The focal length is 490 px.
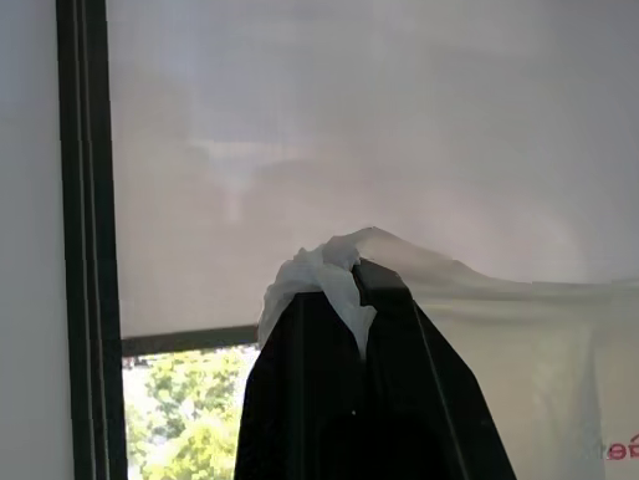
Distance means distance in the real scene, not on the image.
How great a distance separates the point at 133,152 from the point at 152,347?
0.286 meters

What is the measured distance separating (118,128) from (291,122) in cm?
26.3

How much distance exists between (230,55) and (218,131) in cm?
12.6

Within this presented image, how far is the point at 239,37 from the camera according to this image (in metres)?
0.777

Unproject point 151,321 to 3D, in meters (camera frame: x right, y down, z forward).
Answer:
(-0.241, 0.117, 0.691)

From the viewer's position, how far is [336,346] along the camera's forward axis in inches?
2.77

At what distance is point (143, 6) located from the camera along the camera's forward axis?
744 mm

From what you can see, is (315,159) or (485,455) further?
(315,159)

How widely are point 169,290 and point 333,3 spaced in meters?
0.539

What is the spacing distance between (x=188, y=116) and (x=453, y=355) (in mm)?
738

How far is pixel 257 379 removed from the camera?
69mm

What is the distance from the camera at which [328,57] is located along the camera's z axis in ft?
2.650

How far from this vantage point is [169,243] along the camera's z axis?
712 mm

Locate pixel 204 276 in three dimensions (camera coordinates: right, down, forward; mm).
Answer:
(-171, 55, 723)

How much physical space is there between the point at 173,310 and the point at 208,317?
52 mm

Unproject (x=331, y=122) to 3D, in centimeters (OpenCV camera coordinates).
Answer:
(1.8, -19.0, 79.8)

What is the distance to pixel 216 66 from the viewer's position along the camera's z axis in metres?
0.764

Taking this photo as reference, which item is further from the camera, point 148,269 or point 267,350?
point 148,269

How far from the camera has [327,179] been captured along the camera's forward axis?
0.789 metres

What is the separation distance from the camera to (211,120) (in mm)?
754

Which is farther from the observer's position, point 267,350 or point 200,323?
point 200,323
